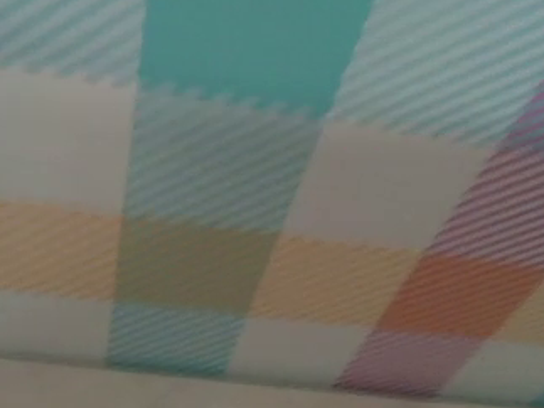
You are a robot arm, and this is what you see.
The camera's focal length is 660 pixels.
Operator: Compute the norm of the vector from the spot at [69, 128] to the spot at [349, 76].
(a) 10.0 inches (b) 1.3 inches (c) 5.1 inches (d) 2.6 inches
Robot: c
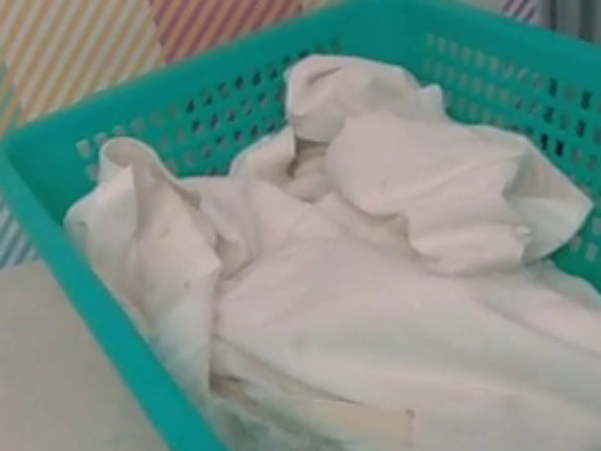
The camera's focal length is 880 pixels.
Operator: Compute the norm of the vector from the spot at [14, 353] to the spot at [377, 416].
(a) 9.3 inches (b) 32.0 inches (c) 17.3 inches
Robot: a
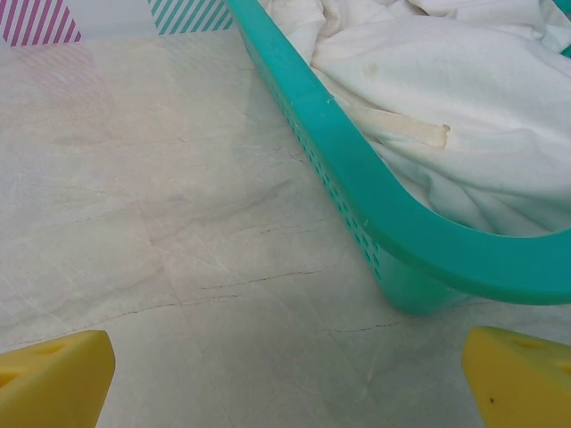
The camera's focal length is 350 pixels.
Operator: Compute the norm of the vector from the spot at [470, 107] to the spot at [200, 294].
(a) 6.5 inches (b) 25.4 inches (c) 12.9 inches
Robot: a
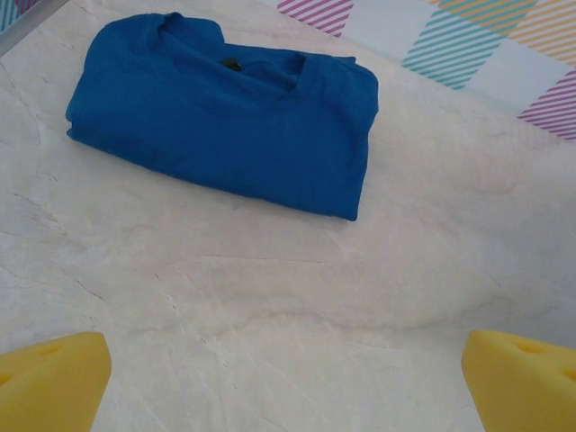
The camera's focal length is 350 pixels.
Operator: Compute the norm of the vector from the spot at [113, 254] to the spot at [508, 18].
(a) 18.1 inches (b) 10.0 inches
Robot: a
